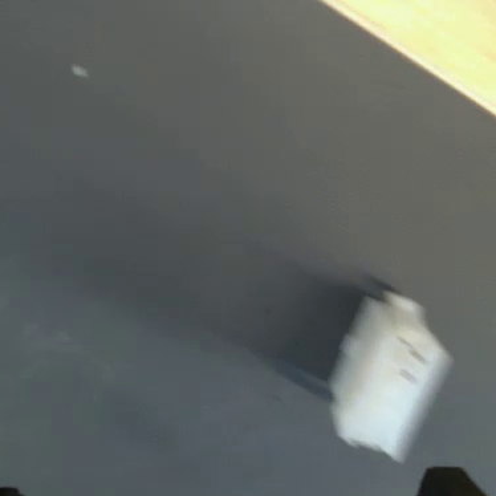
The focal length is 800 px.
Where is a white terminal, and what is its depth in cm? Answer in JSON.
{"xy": [393, 365], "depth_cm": 16.0}
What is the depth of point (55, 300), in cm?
18.3
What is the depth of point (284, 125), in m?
0.17
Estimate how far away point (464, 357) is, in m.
0.18
